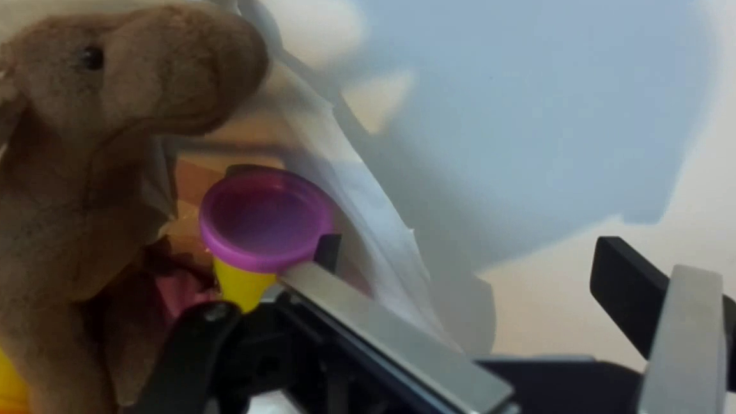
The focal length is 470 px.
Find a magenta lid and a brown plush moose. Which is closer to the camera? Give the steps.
Magenta lid: at (266, 213), depth ≈ 18.3 cm
Brown plush moose: at (99, 80), depth ≈ 12.5 cm
Compare the depths: 12.5 < 18.3
Answer: brown plush moose
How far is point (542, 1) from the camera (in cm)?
16.0
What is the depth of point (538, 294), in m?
0.23
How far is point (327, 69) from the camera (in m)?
0.18
